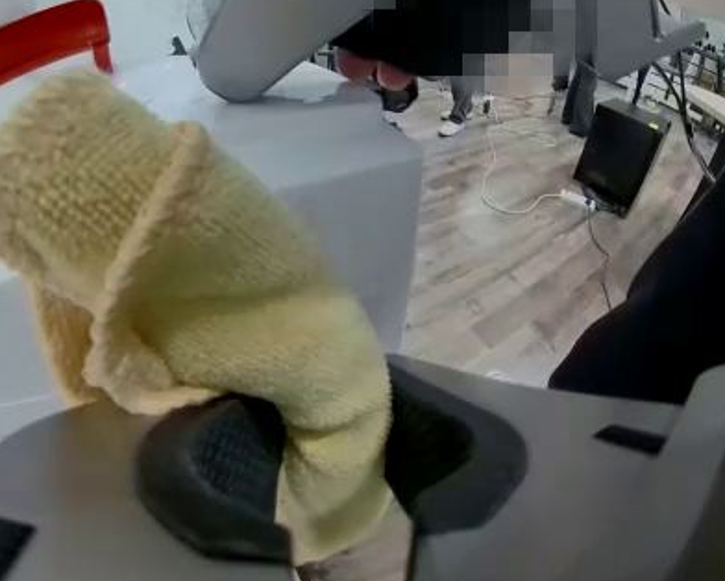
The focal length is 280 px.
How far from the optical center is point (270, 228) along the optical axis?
0.06 m

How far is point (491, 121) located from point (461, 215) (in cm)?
121.7

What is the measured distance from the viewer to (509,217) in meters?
1.24

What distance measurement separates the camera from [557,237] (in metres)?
1.16

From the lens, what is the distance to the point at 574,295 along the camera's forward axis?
1003 mm

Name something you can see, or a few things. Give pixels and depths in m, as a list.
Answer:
- yellow knitted cloth (187, 289): 0.058 m

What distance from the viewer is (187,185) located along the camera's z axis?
0.05m

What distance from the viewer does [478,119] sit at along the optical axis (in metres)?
1.84

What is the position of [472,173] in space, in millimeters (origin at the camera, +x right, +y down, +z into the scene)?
(635, -626, 1440)

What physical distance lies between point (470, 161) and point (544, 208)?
1.655 feet

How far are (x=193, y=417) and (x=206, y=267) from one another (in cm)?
4.1

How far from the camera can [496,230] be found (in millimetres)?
1195

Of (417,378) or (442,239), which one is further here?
(442,239)

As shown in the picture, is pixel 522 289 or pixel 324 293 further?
pixel 522 289

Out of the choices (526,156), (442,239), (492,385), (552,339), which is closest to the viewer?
(492,385)

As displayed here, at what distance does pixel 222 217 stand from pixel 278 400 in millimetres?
53

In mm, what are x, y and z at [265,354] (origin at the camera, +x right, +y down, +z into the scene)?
(-24, 17, 69)

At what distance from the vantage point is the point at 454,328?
96.3 centimetres
